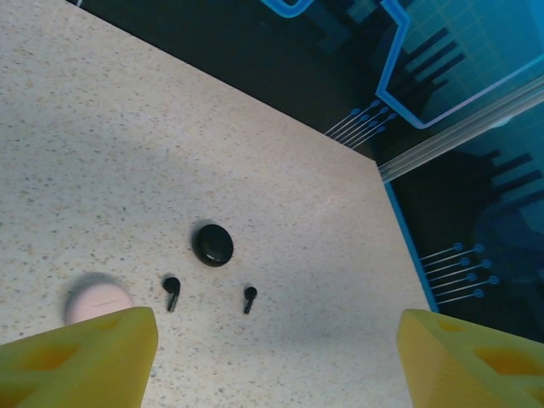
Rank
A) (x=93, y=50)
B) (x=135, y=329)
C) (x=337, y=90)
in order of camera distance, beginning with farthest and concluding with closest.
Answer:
(x=337, y=90), (x=93, y=50), (x=135, y=329)

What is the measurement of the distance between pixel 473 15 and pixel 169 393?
676mm

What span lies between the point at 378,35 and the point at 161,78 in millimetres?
351

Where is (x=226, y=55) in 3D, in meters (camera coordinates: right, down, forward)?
(-0.070, -0.229, 0.511)

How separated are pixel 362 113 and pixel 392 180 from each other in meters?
0.29

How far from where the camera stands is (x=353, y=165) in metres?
0.78

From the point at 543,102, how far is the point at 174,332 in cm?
84.8

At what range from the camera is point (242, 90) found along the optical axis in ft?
1.91

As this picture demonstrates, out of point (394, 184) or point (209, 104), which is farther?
point (394, 184)

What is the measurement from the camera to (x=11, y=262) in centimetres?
24.7

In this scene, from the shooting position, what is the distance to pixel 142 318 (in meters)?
0.09

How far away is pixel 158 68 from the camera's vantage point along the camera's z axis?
0.46 m

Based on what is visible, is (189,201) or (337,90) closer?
(189,201)

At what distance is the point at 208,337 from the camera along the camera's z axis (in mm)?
333

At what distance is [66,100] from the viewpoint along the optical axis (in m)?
0.34

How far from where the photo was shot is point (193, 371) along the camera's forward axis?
12.06 inches

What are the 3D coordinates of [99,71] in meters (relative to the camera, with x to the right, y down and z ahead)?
(-0.201, -0.154, 0.384)

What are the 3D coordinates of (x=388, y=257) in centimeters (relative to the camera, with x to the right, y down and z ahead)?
(24.5, 11.3, 69.6)

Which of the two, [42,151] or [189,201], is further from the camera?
[189,201]

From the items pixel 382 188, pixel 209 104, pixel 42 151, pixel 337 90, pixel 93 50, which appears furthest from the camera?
pixel 382 188

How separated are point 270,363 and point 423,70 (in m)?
0.58

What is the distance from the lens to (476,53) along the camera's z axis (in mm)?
608

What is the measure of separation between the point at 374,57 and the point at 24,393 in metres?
0.63
